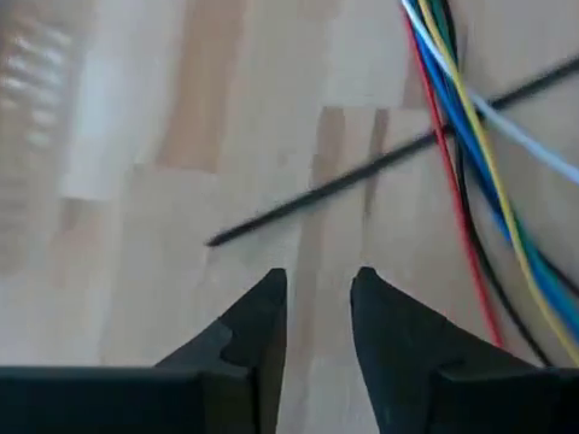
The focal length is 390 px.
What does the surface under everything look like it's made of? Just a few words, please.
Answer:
Light-colored wood
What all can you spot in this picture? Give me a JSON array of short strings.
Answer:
["black gripper fingers", "thin dark stick", "bundle of colored wires", "wooden surface", "blurry pale object at the left edge"]
wrist view, how much up or down to line the jaws with the thin straight dark stick at (x=422, y=139)?
Answer:
up by 33 mm
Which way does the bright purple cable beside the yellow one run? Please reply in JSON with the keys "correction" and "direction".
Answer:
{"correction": "There is no bright purple cable; the one running along the left of the yellow one is red.", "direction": "from the top of the photo down towards the lower right"}
What advance is still needed to bring the fingertips level with the thin straight dark stick at (x=422, y=139)?
Answer:
55 mm
Would you need to slide right to line up with the thin straight dark stick at (x=422, y=139)? Write 1 for yes and 0 for no.
Answer:
1
